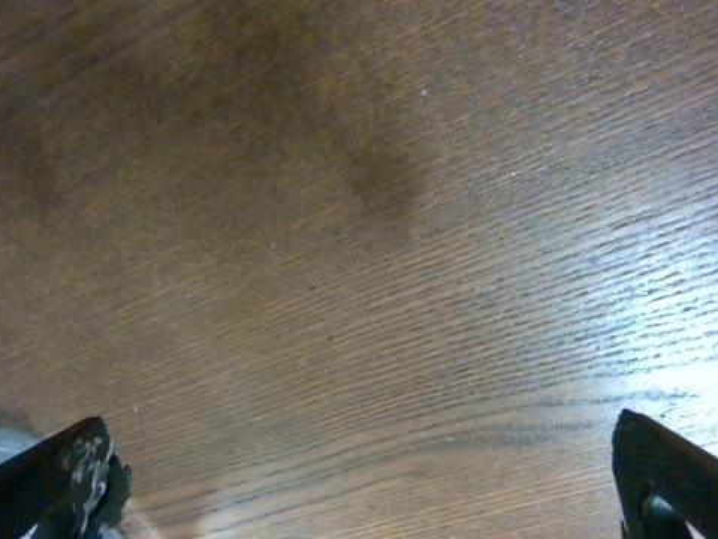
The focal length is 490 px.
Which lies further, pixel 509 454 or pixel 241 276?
pixel 509 454

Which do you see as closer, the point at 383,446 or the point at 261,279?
the point at 261,279

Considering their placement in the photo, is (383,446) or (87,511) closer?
(87,511)

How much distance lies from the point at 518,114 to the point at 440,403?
0.096 metres

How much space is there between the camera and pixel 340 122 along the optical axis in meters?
0.133

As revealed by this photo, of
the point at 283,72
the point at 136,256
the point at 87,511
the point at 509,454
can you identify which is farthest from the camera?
the point at 509,454

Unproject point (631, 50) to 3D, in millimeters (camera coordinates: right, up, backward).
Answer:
(68, 55, -122)

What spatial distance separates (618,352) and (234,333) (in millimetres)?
125

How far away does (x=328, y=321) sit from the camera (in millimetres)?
158

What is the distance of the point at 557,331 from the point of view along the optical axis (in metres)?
0.154

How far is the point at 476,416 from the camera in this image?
16.9cm

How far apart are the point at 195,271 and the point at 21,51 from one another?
0.077 metres

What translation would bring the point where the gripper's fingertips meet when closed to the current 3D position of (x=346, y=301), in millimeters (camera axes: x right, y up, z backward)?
(-1, 24, -60)

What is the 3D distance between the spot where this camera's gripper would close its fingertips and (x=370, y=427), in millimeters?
83

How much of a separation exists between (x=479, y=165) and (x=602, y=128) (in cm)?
3.3

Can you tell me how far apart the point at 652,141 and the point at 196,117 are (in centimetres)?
12.4

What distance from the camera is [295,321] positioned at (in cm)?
15.9

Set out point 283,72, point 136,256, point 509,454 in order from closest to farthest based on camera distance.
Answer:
point 283,72
point 136,256
point 509,454

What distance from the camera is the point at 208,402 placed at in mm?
174

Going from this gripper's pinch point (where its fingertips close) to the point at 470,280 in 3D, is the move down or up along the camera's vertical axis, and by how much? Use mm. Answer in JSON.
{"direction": "up", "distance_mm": 31}

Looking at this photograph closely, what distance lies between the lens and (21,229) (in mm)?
152

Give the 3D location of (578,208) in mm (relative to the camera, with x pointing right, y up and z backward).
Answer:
(62, 17, -139)

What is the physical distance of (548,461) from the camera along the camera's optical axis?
0.175m

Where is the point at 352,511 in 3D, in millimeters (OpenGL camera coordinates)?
(-3, -95, -191)

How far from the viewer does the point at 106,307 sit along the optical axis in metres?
0.161

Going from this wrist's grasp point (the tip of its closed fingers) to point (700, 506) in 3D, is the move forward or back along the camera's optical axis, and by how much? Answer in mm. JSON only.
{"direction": "back", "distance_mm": 27}

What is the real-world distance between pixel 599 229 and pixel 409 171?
57mm
